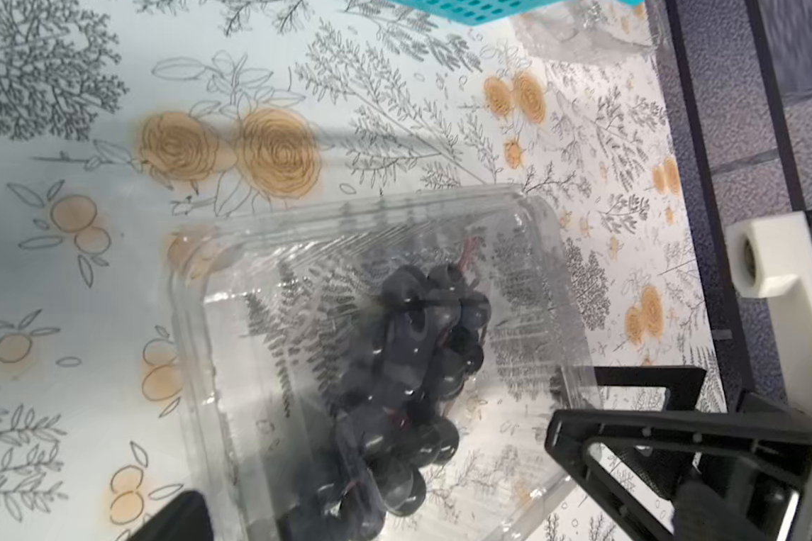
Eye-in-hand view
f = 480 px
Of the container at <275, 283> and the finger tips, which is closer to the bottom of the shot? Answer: the finger tips
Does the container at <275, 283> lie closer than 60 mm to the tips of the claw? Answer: no
